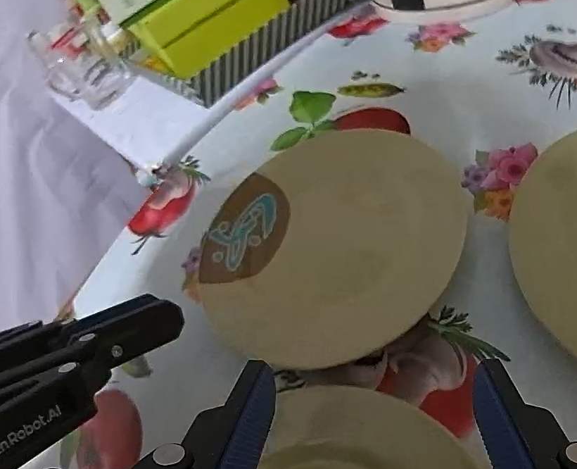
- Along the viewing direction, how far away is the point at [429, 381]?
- Somewhere near 0.170 m.
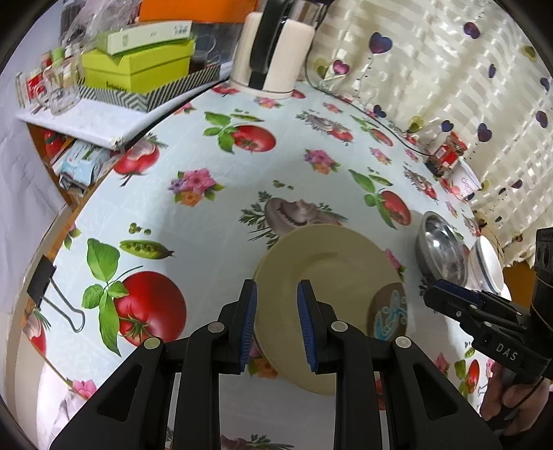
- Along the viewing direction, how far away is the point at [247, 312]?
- Somewhere near 0.087 m.
